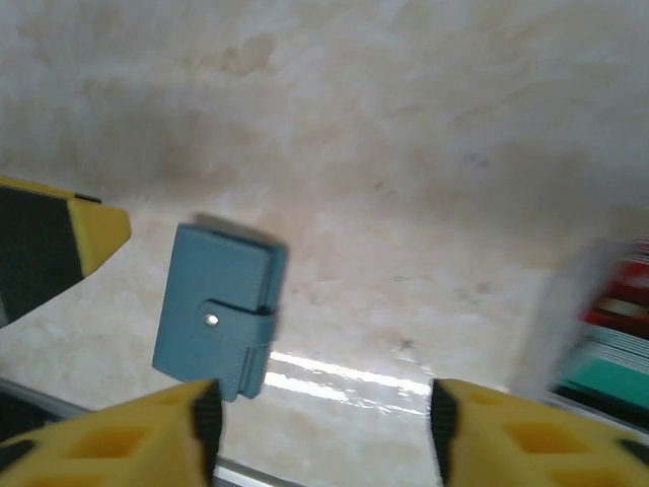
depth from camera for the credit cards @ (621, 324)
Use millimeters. 150 mm, roughly.
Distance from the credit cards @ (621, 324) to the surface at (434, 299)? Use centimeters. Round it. Approximately 9 cm.
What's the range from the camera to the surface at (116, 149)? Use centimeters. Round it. About 31 cm.
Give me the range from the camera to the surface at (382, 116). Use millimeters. That's 237 mm.
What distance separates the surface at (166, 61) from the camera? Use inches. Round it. The surface at (166, 61) sits about 11 in away.
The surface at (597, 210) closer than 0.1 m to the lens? no
